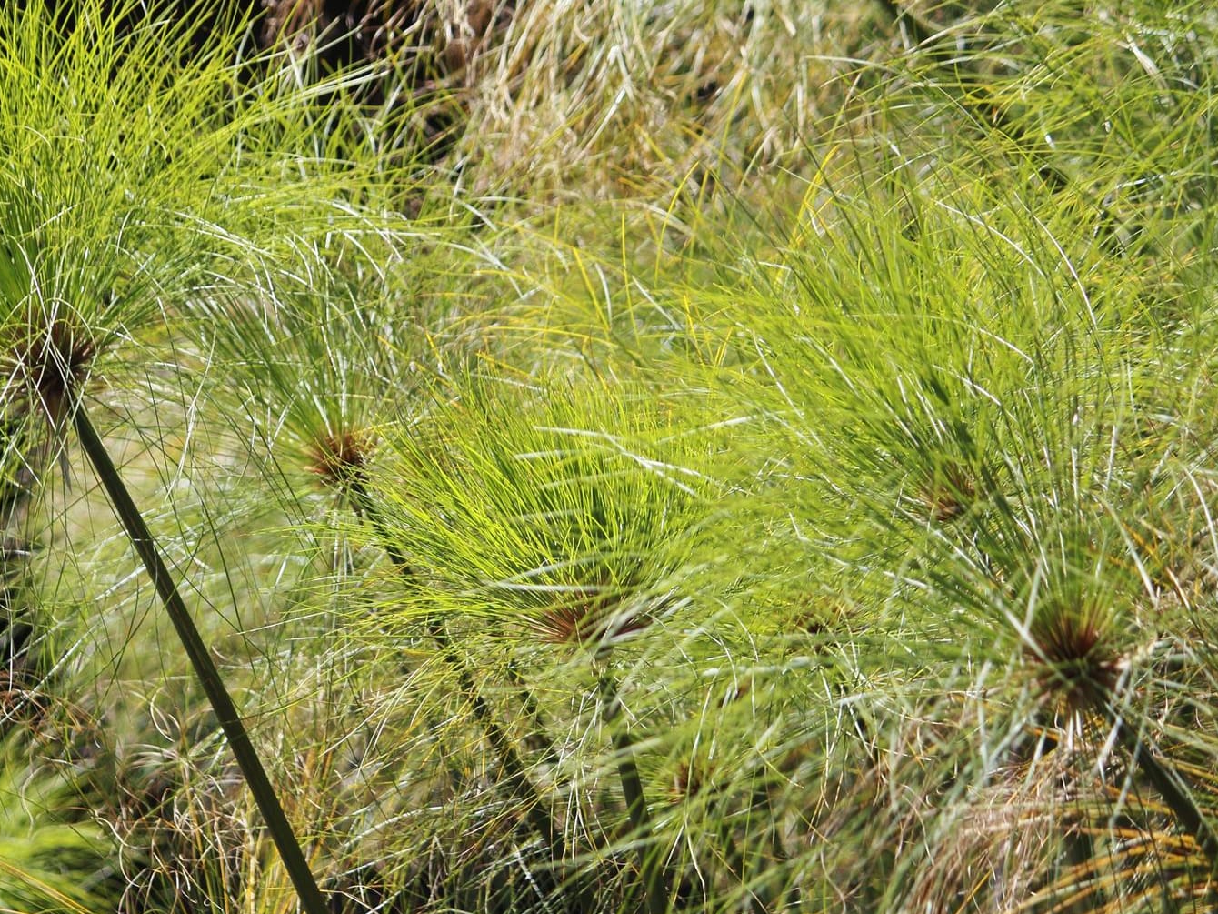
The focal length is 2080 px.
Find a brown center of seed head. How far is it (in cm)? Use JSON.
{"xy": [53, 366], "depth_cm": 98.5}
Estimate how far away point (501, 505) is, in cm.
96.5
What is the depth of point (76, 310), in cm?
96.3
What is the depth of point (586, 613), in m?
0.959
